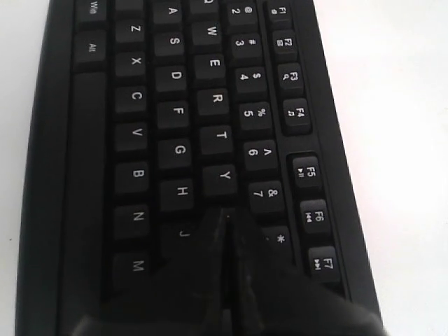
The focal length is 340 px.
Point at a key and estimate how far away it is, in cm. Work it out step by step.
Pixel: (89, 56)
Edge pixels: (74, 51), (106, 51)
Apparent size = 106 - 74 = 32 px
True size ~ 1.6 cm
Distance = focal length * true size / apparent size = 340 * 1.6 / 32 = 17.0 cm
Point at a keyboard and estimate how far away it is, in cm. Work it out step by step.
Pixel: (179, 108)
Edge pixels: (27, 168), (346, 162)
Apparent size = sqrt((346 - 27)**2 + (168 - 162)**2) = 319 px
True size ~ 14.4 cm
Distance = focal length * true size / apparent size = 340 * 14.4 / 319 = 15.3 cm
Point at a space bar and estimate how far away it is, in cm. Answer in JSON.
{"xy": [80, 292], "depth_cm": 13.6}
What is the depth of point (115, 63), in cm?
16.8
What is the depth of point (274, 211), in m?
0.14
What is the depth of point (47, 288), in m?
0.14
